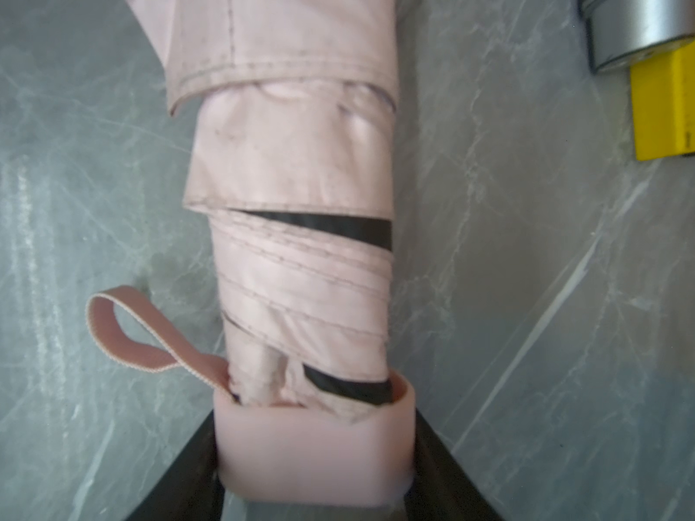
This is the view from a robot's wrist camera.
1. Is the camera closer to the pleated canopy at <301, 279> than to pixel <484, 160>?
yes
